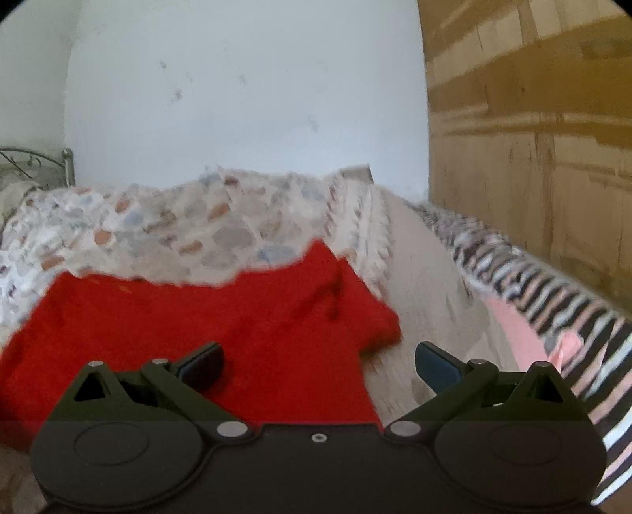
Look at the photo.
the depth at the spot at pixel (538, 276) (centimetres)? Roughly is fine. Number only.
35
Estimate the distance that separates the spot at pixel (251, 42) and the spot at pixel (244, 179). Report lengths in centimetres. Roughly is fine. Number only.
110
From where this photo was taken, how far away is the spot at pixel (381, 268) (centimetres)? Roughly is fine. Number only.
37
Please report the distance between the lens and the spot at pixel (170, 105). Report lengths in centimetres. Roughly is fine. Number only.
131
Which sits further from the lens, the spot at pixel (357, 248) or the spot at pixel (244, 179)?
spot at pixel (244, 179)
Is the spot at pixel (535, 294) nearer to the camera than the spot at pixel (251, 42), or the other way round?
spot at pixel (535, 294)
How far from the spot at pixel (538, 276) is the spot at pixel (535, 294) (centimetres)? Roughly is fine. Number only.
4
